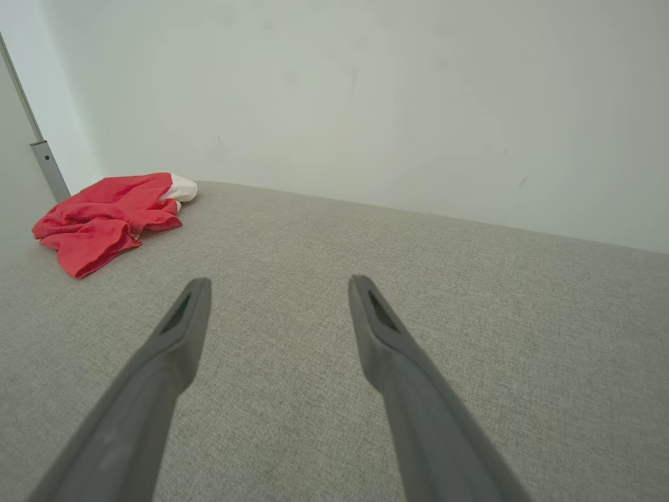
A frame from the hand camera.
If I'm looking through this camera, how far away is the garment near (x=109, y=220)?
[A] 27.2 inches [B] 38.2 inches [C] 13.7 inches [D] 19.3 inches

C

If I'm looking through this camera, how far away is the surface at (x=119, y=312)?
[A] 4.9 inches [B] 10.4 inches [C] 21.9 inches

B

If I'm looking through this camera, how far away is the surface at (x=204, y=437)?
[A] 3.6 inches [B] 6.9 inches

B

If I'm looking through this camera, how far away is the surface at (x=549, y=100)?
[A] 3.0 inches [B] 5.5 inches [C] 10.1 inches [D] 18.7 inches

D

